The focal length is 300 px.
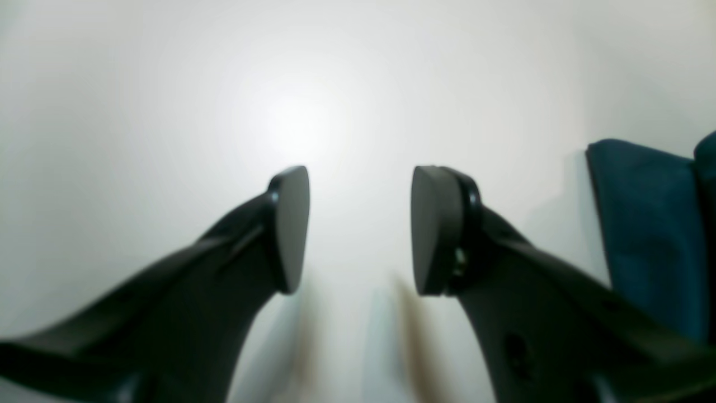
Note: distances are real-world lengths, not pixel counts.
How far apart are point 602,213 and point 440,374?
0.464 ft

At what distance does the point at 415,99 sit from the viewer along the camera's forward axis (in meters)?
0.211

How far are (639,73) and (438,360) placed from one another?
10.43 inches

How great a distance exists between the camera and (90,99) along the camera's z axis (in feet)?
0.639

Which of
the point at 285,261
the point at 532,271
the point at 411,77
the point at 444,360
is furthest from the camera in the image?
the point at 411,77

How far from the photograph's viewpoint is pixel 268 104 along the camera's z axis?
7.97 inches

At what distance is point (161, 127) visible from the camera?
0.631 ft

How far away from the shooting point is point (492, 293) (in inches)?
3.02

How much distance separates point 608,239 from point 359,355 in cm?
16.6

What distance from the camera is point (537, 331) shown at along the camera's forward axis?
62mm

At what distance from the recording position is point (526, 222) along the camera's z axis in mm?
189

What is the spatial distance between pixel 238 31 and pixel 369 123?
12.0 cm

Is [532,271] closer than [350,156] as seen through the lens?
Yes

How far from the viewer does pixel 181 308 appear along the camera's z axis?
2.33 inches

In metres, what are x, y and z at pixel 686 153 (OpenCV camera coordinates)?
(0.231, -0.037, 0.214)

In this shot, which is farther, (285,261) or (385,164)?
(385,164)

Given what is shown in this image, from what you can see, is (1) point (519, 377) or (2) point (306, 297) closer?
(1) point (519, 377)

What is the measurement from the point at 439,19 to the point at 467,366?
9.52 inches

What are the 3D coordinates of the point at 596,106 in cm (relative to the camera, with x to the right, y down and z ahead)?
(17.0, -7.2, 22.0)

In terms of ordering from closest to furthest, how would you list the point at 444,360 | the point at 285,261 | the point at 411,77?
the point at 285,261, the point at 444,360, the point at 411,77

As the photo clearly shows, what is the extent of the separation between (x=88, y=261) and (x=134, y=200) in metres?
0.040

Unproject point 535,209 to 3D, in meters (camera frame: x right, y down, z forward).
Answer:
(0.109, 0.003, 0.192)

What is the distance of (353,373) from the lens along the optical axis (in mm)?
158
